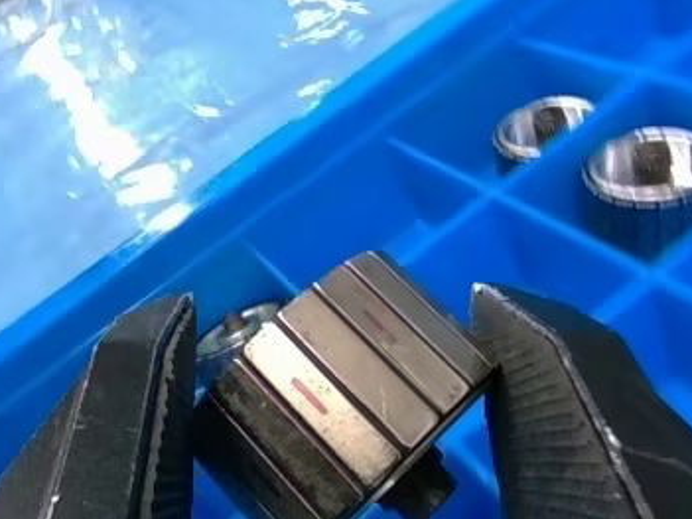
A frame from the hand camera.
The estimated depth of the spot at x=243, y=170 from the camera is 21 centimeters.
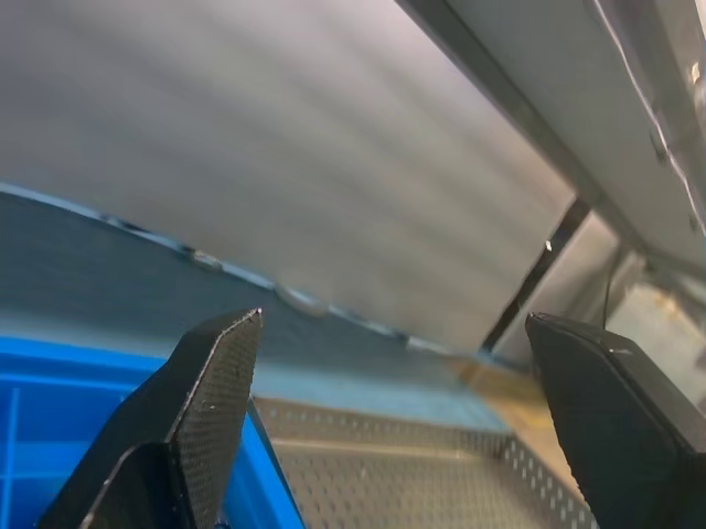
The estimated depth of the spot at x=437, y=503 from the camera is 40 centimeters.
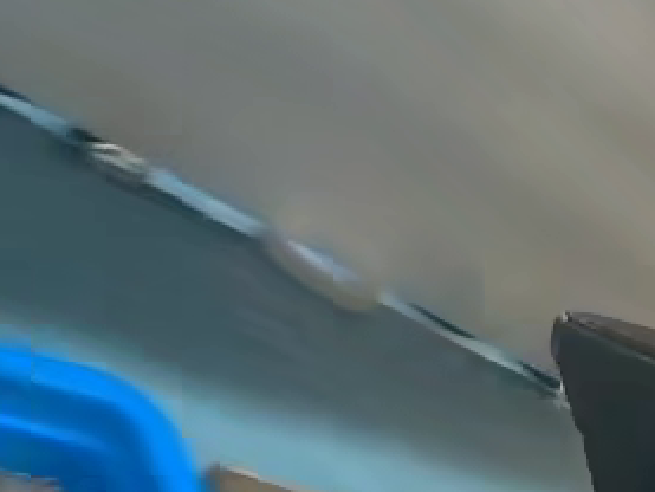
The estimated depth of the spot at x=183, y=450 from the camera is 25 centimeters.
